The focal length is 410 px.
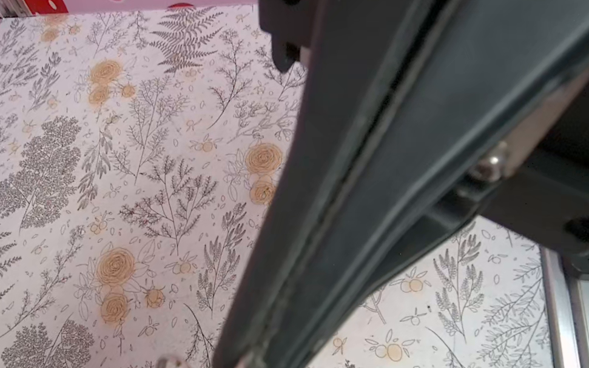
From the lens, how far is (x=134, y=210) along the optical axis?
0.409m

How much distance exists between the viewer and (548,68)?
63 millimetres

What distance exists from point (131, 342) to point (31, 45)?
480 mm

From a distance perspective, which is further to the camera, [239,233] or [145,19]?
[145,19]

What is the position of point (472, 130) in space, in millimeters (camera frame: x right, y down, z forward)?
(23, -6, 61)

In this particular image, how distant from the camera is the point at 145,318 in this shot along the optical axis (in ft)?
1.111

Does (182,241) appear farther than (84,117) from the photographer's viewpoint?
No

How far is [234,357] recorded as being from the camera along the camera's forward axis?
0.186 ft

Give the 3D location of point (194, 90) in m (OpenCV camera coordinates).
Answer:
(-0.125, -0.103, 0.506)

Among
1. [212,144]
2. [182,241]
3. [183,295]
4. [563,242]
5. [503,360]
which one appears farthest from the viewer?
[212,144]

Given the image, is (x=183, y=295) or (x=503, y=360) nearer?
(x=503, y=360)

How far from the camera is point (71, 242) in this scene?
39.0 centimetres

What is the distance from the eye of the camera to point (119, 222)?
40.2cm

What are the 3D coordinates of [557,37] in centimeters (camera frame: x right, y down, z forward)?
(3.3, -1.7, 6.3)

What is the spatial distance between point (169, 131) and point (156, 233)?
0.424 feet

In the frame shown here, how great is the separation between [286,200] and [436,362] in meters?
0.299

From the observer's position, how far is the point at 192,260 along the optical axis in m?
0.371

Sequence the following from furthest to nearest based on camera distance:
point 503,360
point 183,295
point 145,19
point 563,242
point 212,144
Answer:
point 145,19 → point 212,144 → point 183,295 → point 503,360 → point 563,242

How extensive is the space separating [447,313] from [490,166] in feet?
0.893

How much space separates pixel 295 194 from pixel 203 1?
67.6cm

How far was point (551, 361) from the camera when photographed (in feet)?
1.023

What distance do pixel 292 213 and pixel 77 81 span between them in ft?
1.870

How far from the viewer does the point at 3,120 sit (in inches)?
19.87
